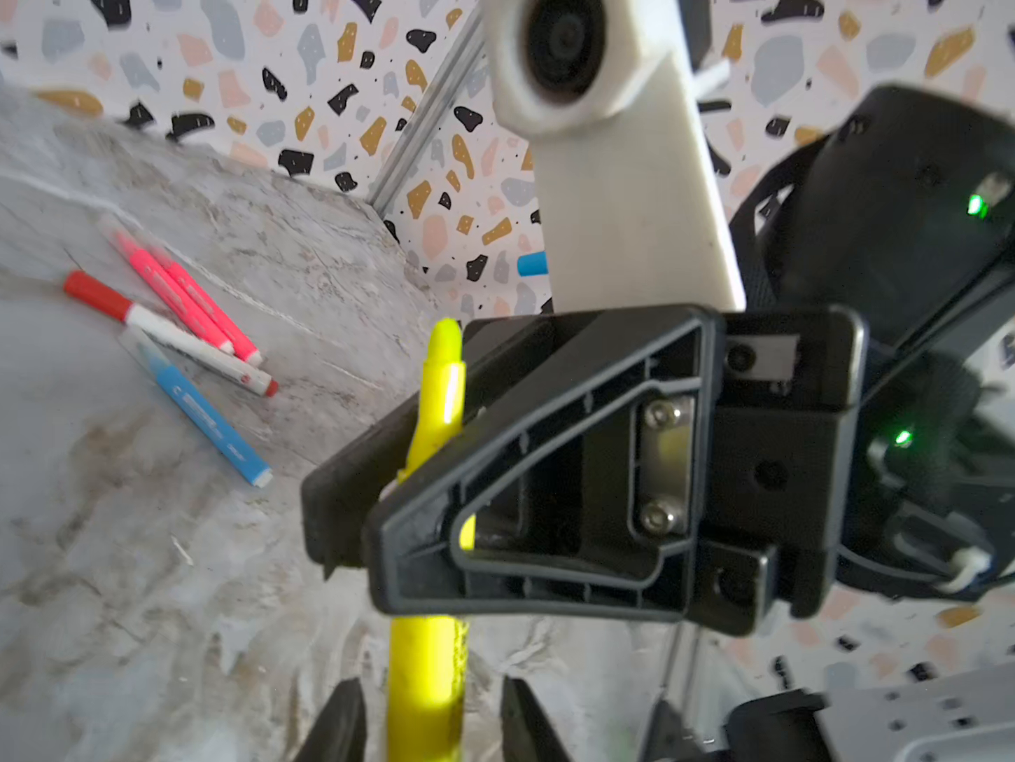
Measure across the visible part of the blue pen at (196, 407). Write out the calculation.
Real size: about 13.6 cm
Edge pixels: (124, 329), (266, 482)
Size in the image = sqrt((266 - 124)^2 + (482 - 329)^2) = 209 px
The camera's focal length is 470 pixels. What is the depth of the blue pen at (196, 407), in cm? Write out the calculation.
Depth = focal length * real size / size in the image = 470 * 13.6 / 209 = 30.6 cm
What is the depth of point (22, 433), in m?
0.249
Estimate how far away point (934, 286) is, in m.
0.131
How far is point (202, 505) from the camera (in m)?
0.290
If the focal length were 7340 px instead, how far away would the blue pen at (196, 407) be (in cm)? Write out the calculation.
Depth = focal length * real size / size in the image = 7340 * 13.6 / 209 = 477.6 cm
